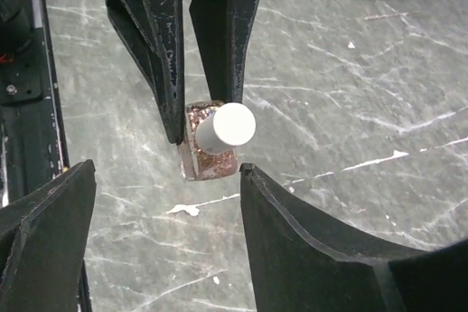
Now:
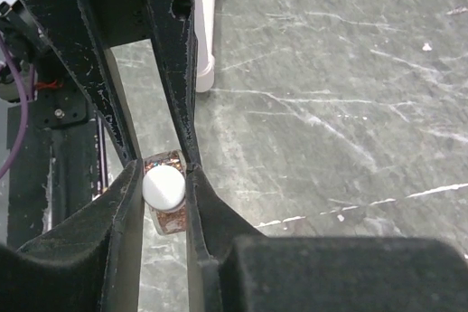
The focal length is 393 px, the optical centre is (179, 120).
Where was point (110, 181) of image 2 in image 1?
[72, 160]
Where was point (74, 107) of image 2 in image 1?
[27, 83]
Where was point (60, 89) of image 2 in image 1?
[9, 65]
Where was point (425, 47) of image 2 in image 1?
[350, 45]
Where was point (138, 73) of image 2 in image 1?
[94, 53]
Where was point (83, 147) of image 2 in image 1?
[39, 126]
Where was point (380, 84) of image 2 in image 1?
[317, 74]
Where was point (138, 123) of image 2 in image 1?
[98, 102]
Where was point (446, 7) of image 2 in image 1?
[364, 13]
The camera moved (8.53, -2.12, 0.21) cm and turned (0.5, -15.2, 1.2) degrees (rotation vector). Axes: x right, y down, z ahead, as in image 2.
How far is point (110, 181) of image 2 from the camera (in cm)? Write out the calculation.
Match in image 1: (72, 160)
Lens distortion: small
Corrected for the turn = (72, 160) rotated by (-0.5, 15.2, -1.2) degrees = (180, 163)
Disparity in x = 180 - 110 = 70 px
Pixels from centre = 180 - 179 = 1 px
Depth = (focal length * move right - pixels from centre * move ahead) / disparity = (393 * 8.53 - 1 * 0.21) / 70 = (3352.29 - 0.21) / 70 = 3352.08 / 70 = 47.9 cm
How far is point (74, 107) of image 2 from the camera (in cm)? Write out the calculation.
Match in image 1: (27, 83)
Lens distortion: small
Corrected for the turn = (27, 83) rotated by (-0.5, 15.2, -1.2) degrees = (137, 91)
Disparity in x = 137 - 74 = 63 px
Pixels from centre = 137 - 179 = -42 px
Depth = (focal length * move right - pixels from centre * move ahead) / disparity = (393 * 8.53 - (-42) * 0.21) / 63 = (3352.29 - (-8.82)) / 63 = 3361.11 / 63 = 53.4 cm
